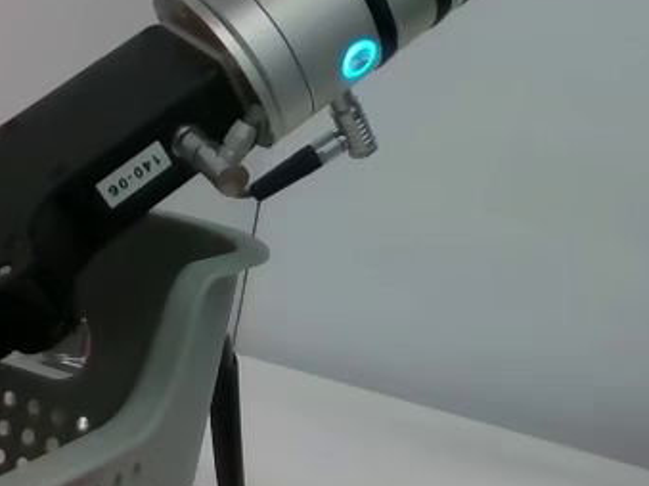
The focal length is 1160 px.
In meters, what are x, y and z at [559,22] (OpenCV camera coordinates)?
(0.179, -0.168, 0.873)

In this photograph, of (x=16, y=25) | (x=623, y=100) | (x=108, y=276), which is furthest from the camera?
(x=623, y=100)

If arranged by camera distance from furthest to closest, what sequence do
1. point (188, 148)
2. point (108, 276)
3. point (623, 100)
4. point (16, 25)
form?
point (623, 100)
point (16, 25)
point (108, 276)
point (188, 148)

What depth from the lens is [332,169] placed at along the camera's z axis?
930 mm

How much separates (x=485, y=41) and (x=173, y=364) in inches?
25.20

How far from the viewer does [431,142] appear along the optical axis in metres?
0.907

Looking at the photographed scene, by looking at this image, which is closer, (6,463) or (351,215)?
(6,463)

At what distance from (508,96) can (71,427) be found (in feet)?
1.859

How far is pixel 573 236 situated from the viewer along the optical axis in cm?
88.6

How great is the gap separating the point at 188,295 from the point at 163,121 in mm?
59

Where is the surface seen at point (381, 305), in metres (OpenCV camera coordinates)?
(0.046, 0.050, 0.930)

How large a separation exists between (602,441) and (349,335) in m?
0.213

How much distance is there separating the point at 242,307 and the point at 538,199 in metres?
0.257

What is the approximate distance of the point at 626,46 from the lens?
2.828 ft

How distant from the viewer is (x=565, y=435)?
90.3cm

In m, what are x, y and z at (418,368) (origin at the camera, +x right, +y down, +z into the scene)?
(0.074, 0.100, 0.928)

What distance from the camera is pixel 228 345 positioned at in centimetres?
56.3

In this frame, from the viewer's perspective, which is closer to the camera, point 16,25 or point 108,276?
point 108,276

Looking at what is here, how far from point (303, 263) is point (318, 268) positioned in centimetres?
1.3

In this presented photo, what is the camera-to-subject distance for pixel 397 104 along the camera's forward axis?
0.911m

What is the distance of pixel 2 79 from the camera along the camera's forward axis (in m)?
0.704

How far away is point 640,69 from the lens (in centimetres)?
86.1

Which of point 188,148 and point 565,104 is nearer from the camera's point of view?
point 188,148
